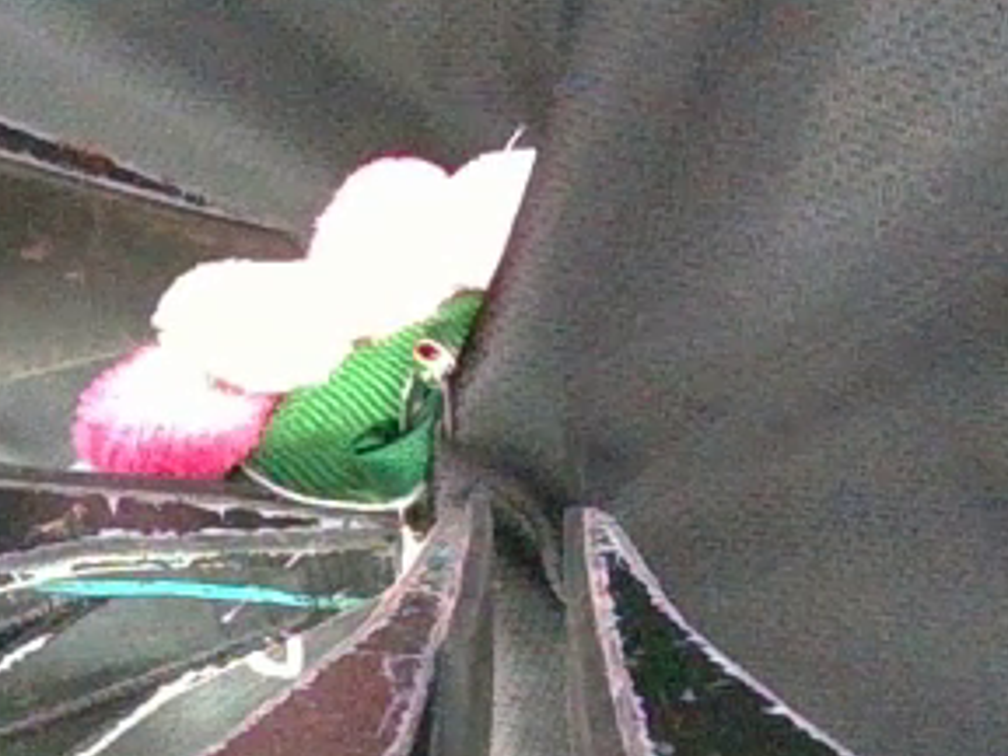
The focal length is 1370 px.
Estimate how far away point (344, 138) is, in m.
0.183
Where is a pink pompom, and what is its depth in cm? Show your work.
Position in the image: (152, 414)
Opposite edges: (85, 389), (242, 458)
Apparent size = √((242 - 85)² + (458 - 389)²) = 171 px
Real size ≈ 1.8 cm
Depth = focal length · real size / apparent size = 1370 · 1.8 / 171 = 14.4 cm
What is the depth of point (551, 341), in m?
0.145
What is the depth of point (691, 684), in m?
0.096
